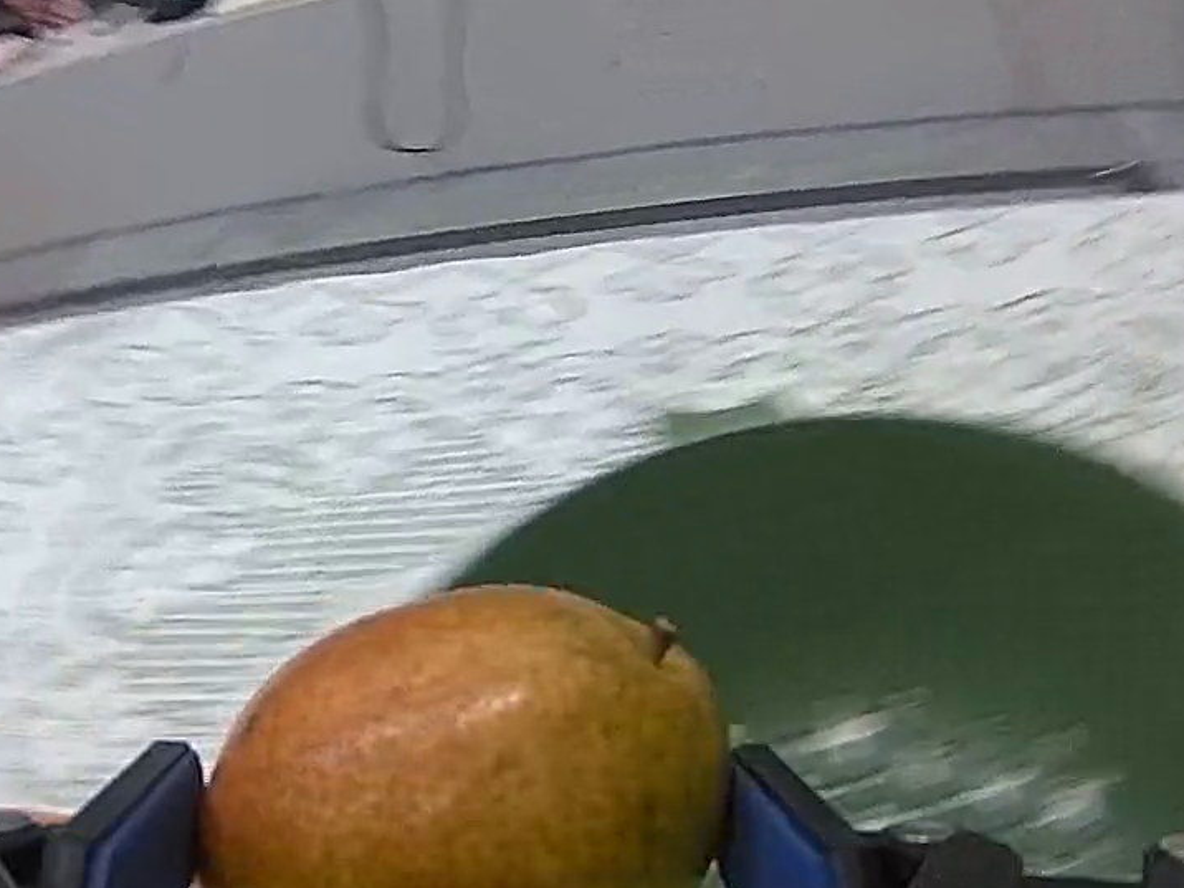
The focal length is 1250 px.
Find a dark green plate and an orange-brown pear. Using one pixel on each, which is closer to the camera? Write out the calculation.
Dark green plate: at (1012, 620), depth ≈ 27.6 cm
Orange-brown pear: at (467, 827), depth ≈ 11.7 cm
Comparison: 11.7 < 27.6
Closer: orange-brown pear
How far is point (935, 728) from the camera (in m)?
0.295
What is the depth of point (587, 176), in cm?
169.3
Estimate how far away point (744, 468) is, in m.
0.286
